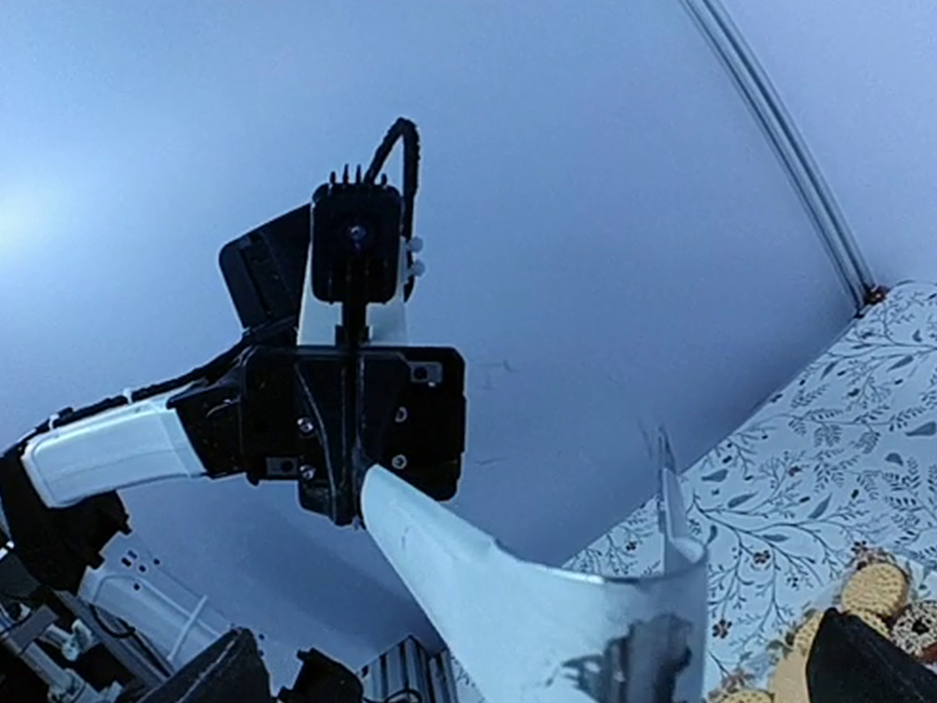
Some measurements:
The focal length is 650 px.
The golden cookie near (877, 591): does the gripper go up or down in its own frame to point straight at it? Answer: down
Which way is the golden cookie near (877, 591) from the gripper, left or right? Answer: right
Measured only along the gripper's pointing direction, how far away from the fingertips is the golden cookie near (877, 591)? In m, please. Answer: 0.208m
